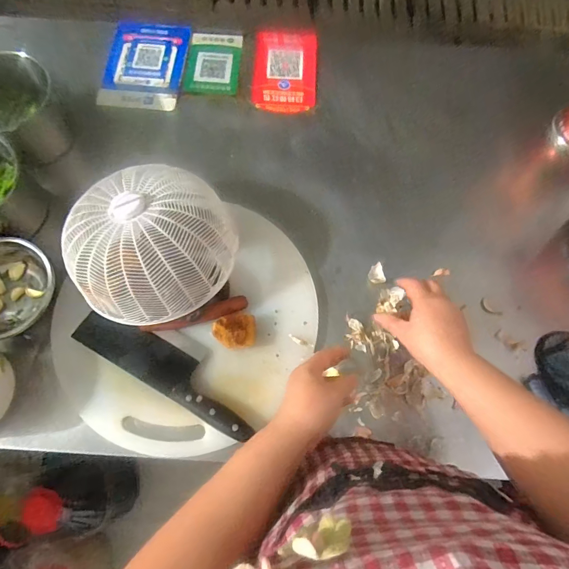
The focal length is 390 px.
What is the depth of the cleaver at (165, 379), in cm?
55.2
